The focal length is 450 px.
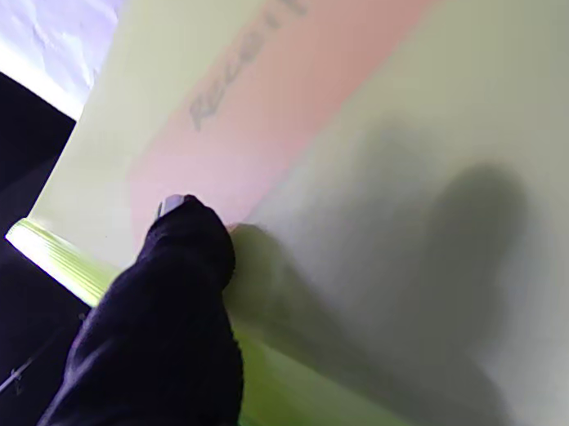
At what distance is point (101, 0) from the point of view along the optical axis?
0.663 meters

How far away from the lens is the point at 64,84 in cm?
83.9

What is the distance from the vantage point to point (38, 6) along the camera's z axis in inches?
28.28

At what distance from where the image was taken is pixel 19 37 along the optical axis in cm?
79.1

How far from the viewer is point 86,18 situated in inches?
27.55
